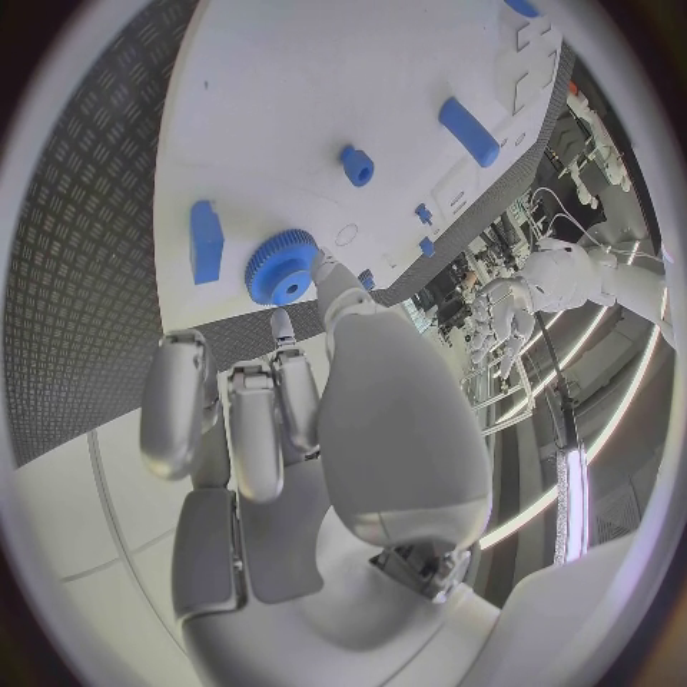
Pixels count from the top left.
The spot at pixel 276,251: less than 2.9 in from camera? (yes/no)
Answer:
no
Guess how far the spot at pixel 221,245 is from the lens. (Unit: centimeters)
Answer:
7.0 cm
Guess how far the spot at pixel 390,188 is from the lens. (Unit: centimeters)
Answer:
14.1 cm
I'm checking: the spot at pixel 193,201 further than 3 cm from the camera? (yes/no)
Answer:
yes
